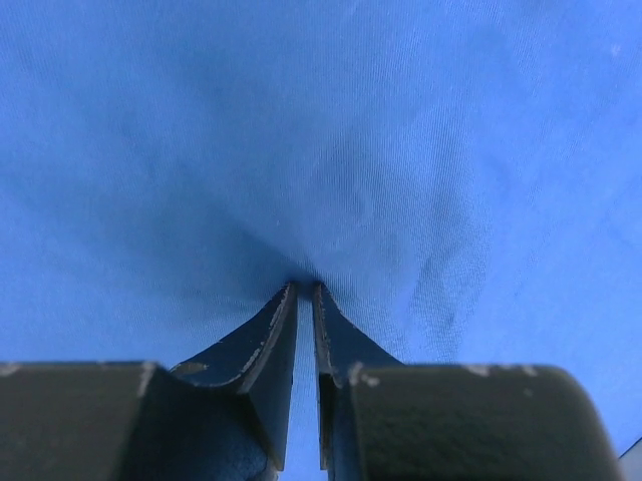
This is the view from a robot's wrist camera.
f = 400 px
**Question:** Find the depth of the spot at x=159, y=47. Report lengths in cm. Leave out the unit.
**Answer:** 10.3

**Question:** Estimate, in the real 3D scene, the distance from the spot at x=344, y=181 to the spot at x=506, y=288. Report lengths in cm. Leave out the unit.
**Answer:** 9.6

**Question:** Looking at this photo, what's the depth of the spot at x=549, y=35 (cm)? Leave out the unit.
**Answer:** 12.5

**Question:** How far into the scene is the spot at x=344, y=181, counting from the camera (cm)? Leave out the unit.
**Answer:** 13.0

